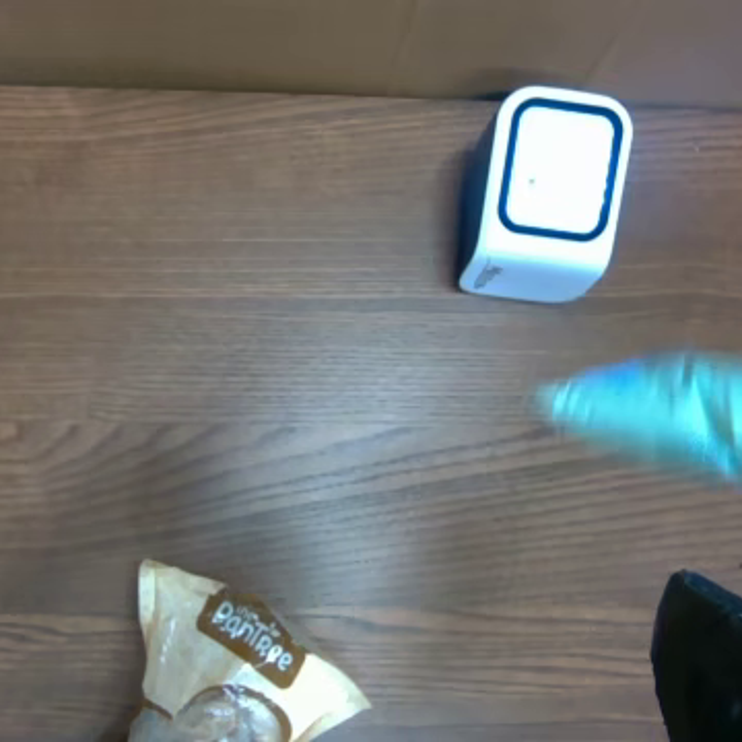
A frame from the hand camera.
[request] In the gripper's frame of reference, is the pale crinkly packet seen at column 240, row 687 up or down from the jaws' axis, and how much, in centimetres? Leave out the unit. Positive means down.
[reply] 25.6
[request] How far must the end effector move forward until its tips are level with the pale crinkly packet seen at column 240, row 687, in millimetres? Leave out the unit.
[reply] 192
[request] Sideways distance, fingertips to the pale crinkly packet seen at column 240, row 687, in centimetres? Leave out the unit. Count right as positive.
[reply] -3.0
